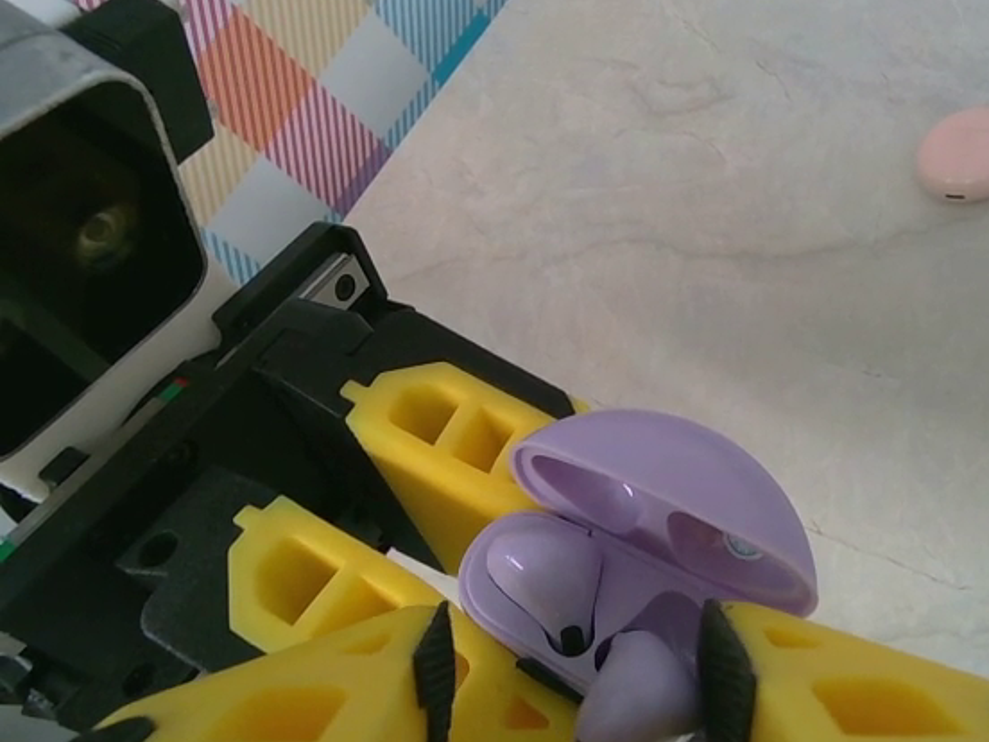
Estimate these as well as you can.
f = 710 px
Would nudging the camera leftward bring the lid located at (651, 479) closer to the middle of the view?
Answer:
no
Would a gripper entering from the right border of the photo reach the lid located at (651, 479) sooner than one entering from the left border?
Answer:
yes
